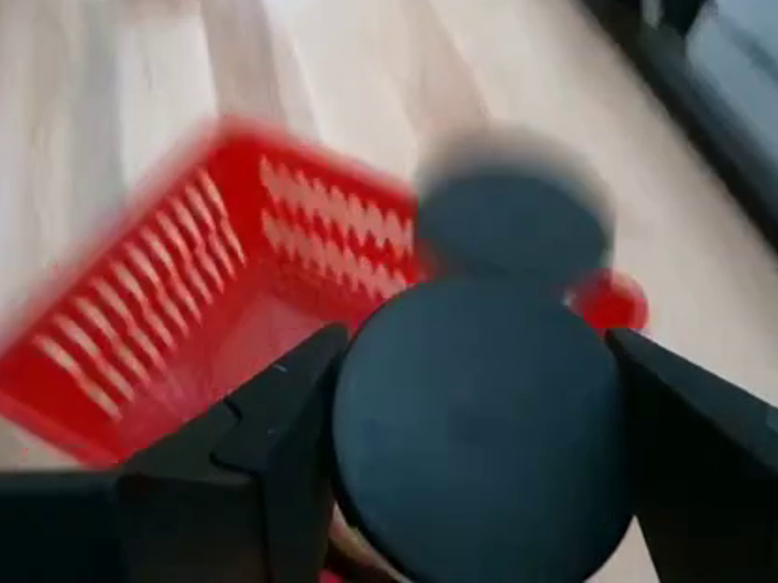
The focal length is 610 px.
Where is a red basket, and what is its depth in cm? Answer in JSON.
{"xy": [257, 254], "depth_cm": 23.4}
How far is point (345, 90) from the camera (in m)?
0.312
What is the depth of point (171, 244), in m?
0.199
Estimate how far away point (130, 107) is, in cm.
28.8
